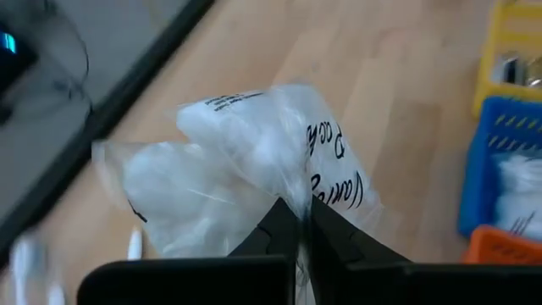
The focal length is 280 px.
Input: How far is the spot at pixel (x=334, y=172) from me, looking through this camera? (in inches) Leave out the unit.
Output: 5.1
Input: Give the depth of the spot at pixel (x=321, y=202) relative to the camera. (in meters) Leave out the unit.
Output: 0.096
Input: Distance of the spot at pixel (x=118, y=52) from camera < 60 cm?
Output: no
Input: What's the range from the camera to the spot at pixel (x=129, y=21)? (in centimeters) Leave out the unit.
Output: 169.1
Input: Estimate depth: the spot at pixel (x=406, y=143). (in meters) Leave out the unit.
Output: 0.284
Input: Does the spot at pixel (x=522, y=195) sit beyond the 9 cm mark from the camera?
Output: yes
